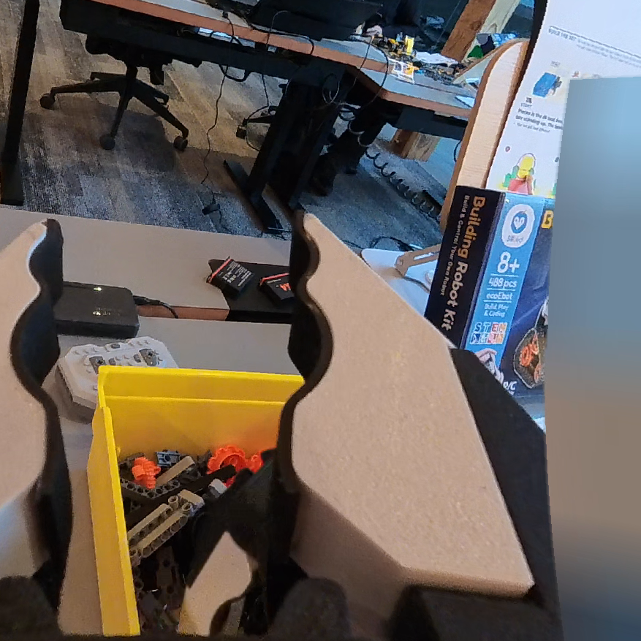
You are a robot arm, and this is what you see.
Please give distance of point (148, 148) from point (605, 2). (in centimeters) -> about 214.9 centimeters
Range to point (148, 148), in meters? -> about 2.513 meters
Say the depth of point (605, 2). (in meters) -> about 0.716 meters
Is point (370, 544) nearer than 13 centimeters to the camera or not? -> yes
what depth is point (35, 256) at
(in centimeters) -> about 10.5 centimeters
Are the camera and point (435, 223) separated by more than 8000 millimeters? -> no
